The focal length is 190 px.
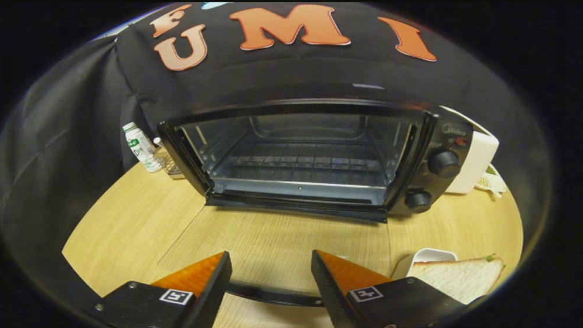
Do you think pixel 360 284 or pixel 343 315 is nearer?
pixel 343 315

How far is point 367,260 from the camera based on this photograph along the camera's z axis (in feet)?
0.68

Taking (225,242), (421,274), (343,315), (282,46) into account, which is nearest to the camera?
(343,315)

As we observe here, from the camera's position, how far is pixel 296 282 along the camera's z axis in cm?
20.0

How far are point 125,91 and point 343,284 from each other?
4.242 feet

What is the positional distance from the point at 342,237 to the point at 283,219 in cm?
9.5

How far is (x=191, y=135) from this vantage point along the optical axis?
242 mm

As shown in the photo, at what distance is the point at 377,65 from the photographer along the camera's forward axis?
514 millimetres

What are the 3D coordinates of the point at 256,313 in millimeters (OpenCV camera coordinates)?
(-39, 214, 168)

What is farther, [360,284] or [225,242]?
[225,242]

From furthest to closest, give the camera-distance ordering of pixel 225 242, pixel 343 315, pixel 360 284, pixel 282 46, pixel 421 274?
pixel 282 46 > pixel 225 242 > pixel 421 274 > pixel 360 284 > pixel 343 315

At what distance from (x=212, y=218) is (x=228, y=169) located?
10.7 centimetres

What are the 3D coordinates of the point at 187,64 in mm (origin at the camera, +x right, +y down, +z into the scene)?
(-430, -530, 644)

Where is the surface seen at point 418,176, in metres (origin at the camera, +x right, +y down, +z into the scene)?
(0.137, 0.010, 0.173)

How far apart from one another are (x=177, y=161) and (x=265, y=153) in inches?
7.25

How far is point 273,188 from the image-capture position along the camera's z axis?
0.30 metres

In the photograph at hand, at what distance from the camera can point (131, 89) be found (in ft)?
2.45

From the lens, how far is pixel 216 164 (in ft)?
0.99

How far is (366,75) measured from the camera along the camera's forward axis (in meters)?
0.55

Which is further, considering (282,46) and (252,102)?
(282,46)

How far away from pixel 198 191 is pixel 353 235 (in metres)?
0.26

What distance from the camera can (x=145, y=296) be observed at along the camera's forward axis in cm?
4.7

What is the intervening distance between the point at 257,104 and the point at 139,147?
464mm
